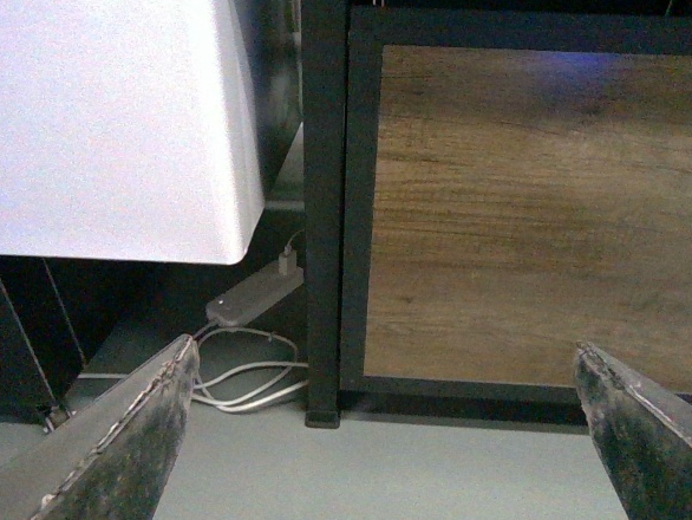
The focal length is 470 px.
please estimate depth for the spot at pixel (328, 124)
A. 36.7 inches B. 3.9 inches C. 8.2 inches D. 17.4 inches
D

checking depth order, the spot at pixel (526, 225) or the spot at pixel (591, 338) nearer the camera?
A. the spot at pixel (591, 338) B. the spot at pixel (526, 225)
B

dist the spot at pixel (328, 124) to the spot at pixel (526, 225)?
A. 9.0 inches B. 18.0 inches
A

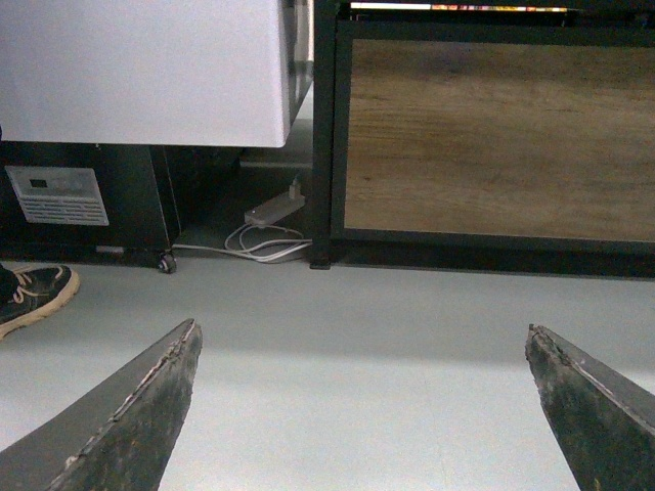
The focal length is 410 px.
please estimate depth for the spot at pixel (174, 254)
A. 41.7 inches B. 27.1 inches
A

checking depth order, the spot at pixel (569, 415) or the spot at pixel (471, 172) nearer the camera?
A. the spot at pixel (569, 415) B. the spot at pixel (471, 172)
A

dist the spot at pixel (174, 254) to the spot at pixel (569, 415)?
A. 42.2 inches B. 86.1 inches
A

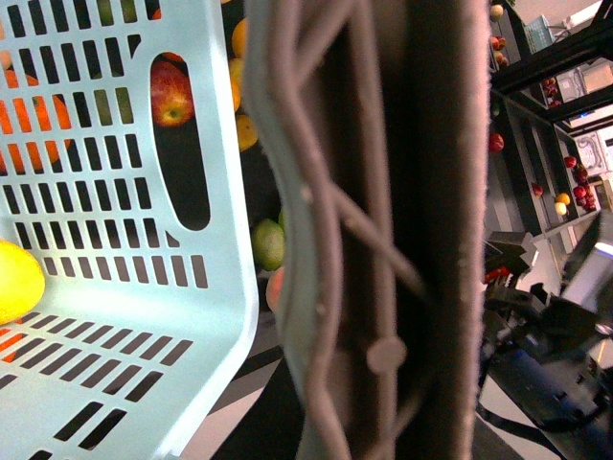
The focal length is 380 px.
please estimate depth for the spot at pixel (129, 327)
A. 4.8 inches B. 9.7 inches
B

checking depth order, the spot at pixel (548, 373) or the spot at pixel (152, 231) nearer the camera?
A. the spot at pixel (548, 373) B. the spot at pixel (152, 231)
A

dist the spot at pixel (129, 327) to the spot at pixel (548, 373)?
A. 4.9 inches B. 2.4 inches C. 10.0 inches
C

